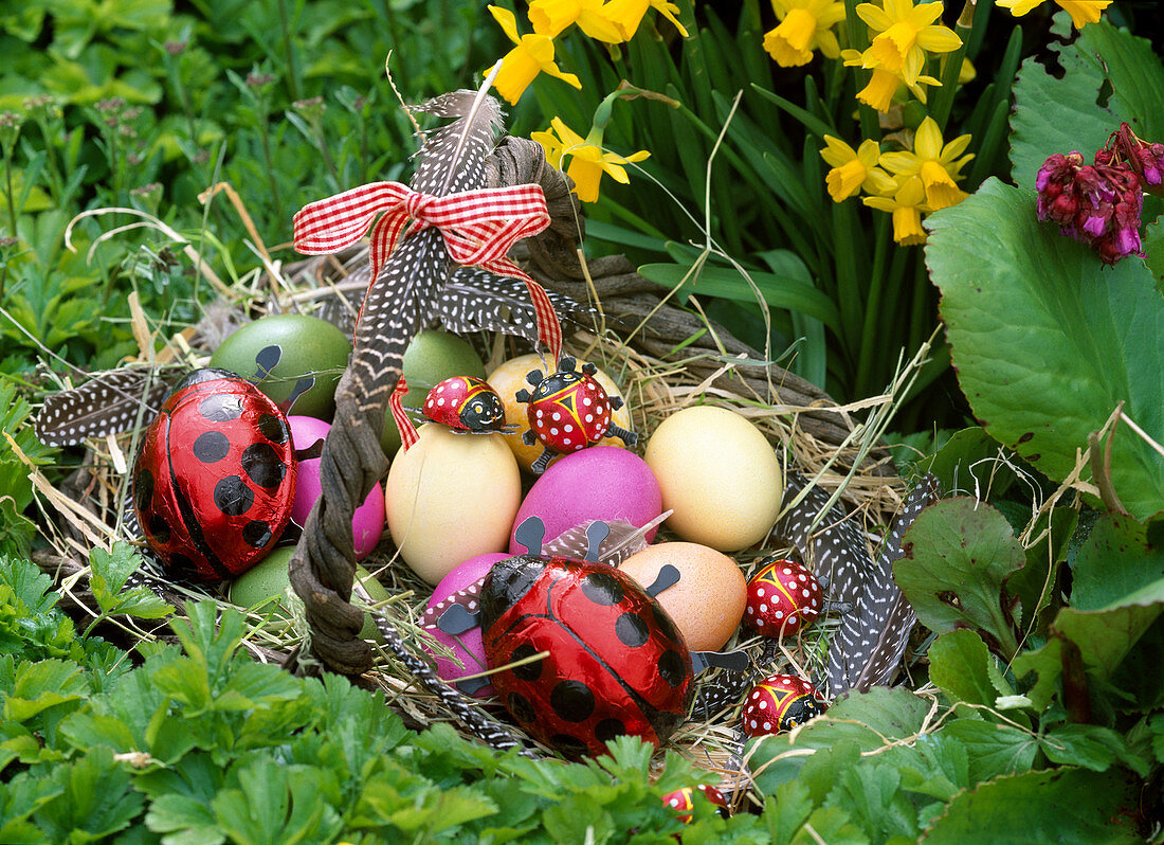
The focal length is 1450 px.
The distance separating the spotted guinea fowl feather seen at (884, 605) and the beige egg seen at (451, 499) is roughly 6.2 inches.
Relative to the camera, the red gingham ribbon seen at (455, 223) sits at a depth of 17.7 inches.
The distance from the camera to the beige egg seen at (451, 499) comes out to 20.3 inches.
The camera is separated from the spotted guinea fowl feather seen at (884, 605) by 20.0 inches.
The depth at the polka dot ladybug figure seen at (583, 650) is 17.5 inches.
